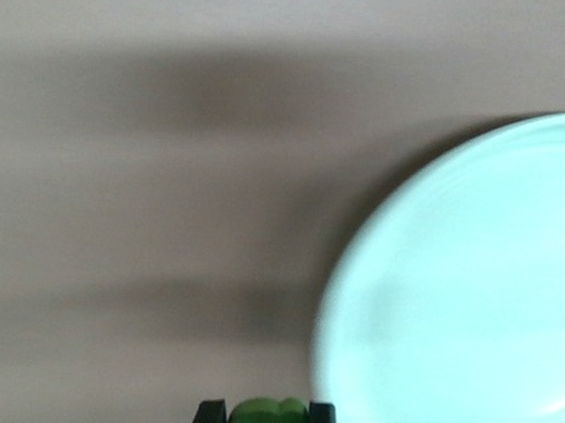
- Please report the distance between the lens and point column 469, row 373. (in cm) Return JSON.
- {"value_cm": 25.2}
- I want to know how far the green plate near column 548, row 313 is from the camera. (in cm) Return JSON.
- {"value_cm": 24.4}
- i need the depth for point column 16, row 230
(in cm) Return JSON.
- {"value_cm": 22.8}
- i need the depth for point column 165, row 15
(in cm) Return JSON.
- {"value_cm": 20.5}
- What's the camera depth reading for point column 340, row 396 in cm? Return JSON.
- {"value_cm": 23.9}
